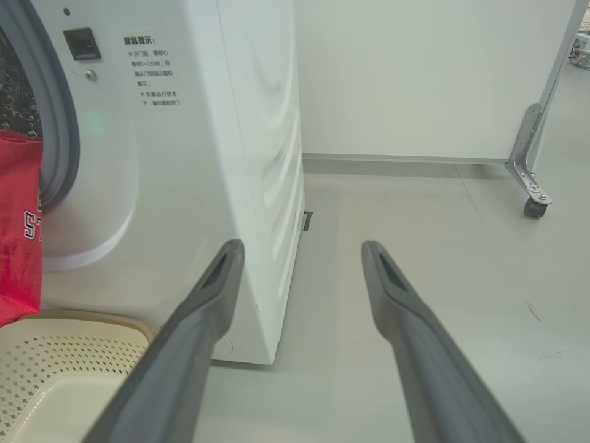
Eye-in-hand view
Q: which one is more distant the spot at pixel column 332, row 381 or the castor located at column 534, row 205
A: castor located at column 534, row 205
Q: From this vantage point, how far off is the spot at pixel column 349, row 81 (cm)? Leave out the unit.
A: 80.7
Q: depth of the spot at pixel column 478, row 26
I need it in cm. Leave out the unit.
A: 69.7
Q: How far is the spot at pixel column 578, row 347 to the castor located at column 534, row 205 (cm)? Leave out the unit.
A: 38.8
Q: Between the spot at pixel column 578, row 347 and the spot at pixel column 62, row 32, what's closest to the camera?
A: spot at pixel column 62, row 32
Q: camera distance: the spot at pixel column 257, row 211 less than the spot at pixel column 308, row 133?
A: Yes
